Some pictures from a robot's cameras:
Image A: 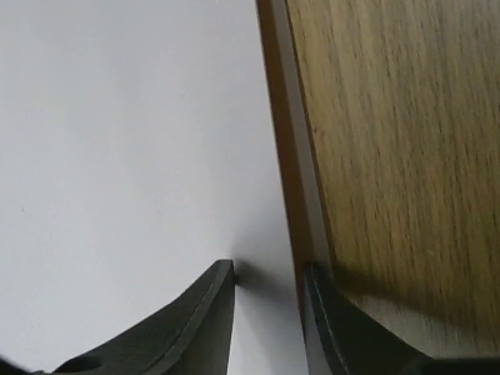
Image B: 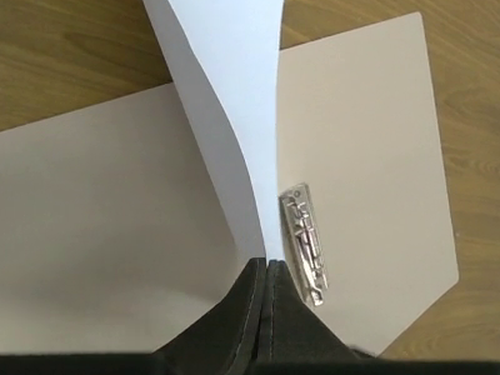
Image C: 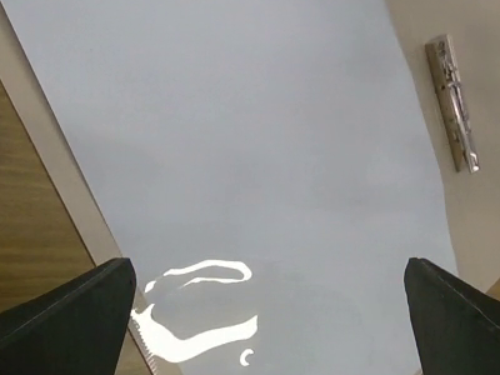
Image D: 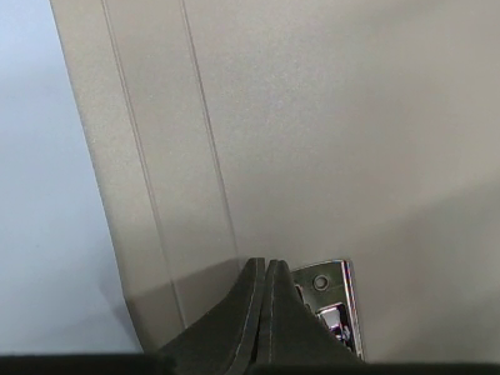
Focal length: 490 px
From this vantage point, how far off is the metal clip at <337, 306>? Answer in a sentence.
The metal clip at <337, 306> lies at roughly 0.156 meters from the camera.
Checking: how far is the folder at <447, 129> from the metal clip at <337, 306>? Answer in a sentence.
Taking depth into account, the folder at <447, 129> and the metal clip at <337, 306> are 0.072 meters apart.
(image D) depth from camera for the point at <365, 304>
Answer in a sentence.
Measured from the camera, the point at <365, 304> is 0.160 meters away.
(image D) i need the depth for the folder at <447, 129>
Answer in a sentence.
The z-distance from the camera to the folder at <447, 129> is 0.166 meters.
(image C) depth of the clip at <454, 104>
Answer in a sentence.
The estimated depth of the clip at <454, 104> from the camera is 0.350 meters.
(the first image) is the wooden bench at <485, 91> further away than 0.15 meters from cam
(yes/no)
no
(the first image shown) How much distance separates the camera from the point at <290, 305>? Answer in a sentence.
Measured from the camera, the point at <290, 305> is 0.163 meters away.
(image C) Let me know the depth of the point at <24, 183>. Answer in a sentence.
Along the camera's viewing axis, the point at <24, 183> is 0.190 meters out.
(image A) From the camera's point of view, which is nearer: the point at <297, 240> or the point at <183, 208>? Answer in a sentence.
Of the two, the point at <297, 240> and the point at <183, 208>, the one nearest the camera is the point at <297, 240>.
